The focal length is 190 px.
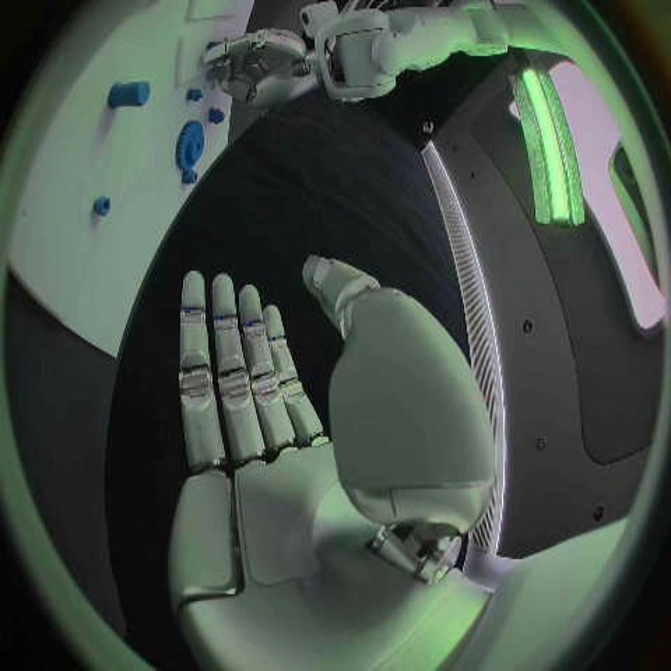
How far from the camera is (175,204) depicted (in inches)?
7.90
